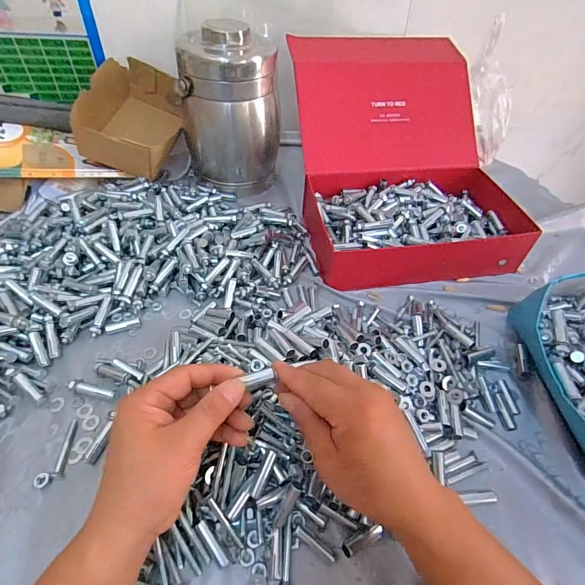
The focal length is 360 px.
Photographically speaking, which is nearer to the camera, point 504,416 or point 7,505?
point 7,505

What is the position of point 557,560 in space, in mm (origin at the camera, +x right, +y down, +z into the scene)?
(235, 237, 318)

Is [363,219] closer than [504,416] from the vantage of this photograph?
No

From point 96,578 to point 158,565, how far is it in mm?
89

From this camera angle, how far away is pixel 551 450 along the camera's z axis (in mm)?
374

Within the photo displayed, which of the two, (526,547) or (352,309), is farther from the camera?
(352,309)

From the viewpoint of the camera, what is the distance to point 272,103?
57.1 cm

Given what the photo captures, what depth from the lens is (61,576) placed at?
0.713 ft

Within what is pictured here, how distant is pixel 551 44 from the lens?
80.1cm

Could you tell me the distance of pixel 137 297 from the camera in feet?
1.507

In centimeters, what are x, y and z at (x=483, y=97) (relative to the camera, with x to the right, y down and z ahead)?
(34.2, -34.8, 64.0)

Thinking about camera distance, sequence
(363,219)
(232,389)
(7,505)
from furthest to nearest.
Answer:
(363,219)
(7,505)
(232,389)

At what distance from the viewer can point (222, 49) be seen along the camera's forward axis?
0.512 metres

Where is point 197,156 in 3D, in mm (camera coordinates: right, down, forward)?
(-160, -230, 605)

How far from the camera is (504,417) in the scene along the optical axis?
1.281ft

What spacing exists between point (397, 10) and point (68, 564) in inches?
33.70

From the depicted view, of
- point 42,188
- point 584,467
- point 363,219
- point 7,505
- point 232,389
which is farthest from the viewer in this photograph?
point 42,188

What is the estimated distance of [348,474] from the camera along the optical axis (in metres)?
0.246

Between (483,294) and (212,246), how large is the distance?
38.9 centimetres

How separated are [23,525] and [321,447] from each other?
26.9 centimetres

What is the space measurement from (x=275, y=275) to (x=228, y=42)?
1.078 ft

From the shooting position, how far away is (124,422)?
0.249 m

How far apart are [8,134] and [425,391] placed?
0.752 meters
